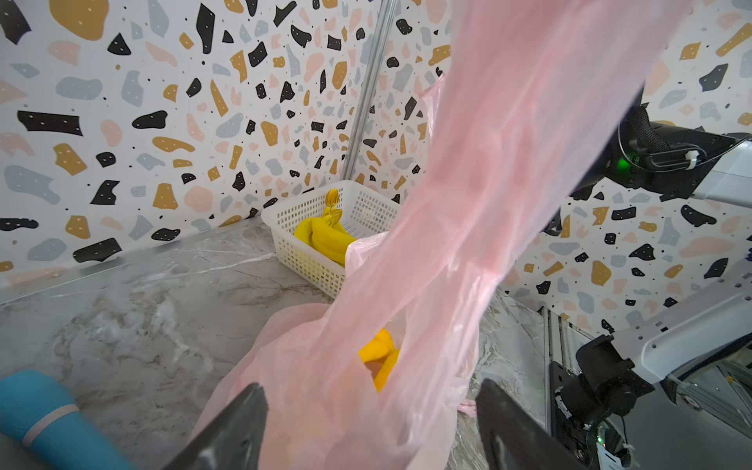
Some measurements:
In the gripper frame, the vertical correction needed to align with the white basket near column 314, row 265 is 162 mm down.
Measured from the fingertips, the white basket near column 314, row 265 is 401 mm away.
